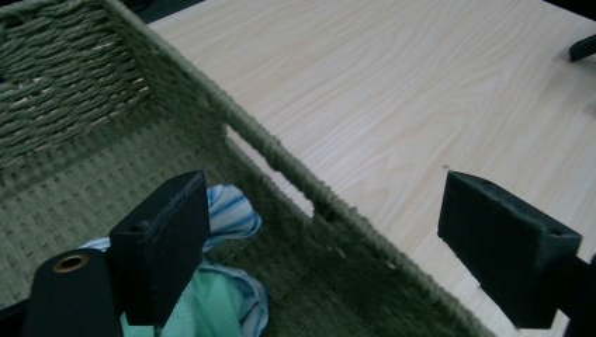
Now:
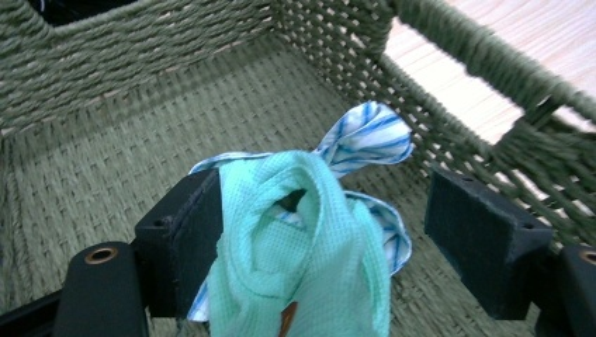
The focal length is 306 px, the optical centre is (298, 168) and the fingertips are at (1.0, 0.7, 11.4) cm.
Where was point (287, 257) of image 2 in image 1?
out of view
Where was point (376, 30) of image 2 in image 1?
[212, 122]
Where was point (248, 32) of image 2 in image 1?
[125, 103]
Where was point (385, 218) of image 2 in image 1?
[248, 284]
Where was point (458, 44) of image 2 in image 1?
[258, 147]
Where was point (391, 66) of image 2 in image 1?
[234, 149]
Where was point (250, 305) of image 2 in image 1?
out of view
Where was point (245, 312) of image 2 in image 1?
out of view
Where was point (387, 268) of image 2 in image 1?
[251, 334]
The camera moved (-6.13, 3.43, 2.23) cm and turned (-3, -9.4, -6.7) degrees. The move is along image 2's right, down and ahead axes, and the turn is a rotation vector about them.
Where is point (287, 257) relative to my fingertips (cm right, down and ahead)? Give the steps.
In image 1: out of view, so can't triangulate
Estimated depth ~ 17.3 cm
Right of the camera = (x - centre x) * depth / focal length = (287 - 298) * 17.3 / 306 = -0.6 cm
Down from the camera = (y - centre y) * depth / focal length = (257 - 168) * 17.3 / 306 = 5.0 cm
Offset = (right, down, depth) - fingertips = (-0.6, 5.0, 17.3) - (1.0, 0.7, 11.4) = (-1.6, 4.3, 5.9) cm
Would closing now pinch that exact spot? no
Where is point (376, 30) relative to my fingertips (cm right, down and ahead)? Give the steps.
In image 1: (212, 122)
Lens distortion: small
Without the rotation = (212, 122) rotated by (3, 9.4, 6.7) degrees = (270, 100)
Disparity in x = 270 - 376 = -106 px
Pixels from centre = 270 - 298 = -28 px
Depth = (focal length * move right - pixels from centre * move ahead) / disparity = (306 * (-6.13) - (-28) * 2.23) / (-106) = (-1875.78 - (-62.44)) / (-106) = -1813.34 / (-106) = 17.1 cm
Right of the camera = (x - centre x) * depth / focal length = (376 - 298) * 17.1 / 306 = 4.4 cm
Down from the camera = (y - centre y) * depth / focal length = (30 - 168) * 17.1 / 306 = -7.7 cm
Offset = (right, down, depth) - fingertips = (4.4, -7.7, 17.1) - (1.0, 0.7, 11.4) = (3.4, -8.4, 5.7) cm
Would closing now pinch that exact spot? no
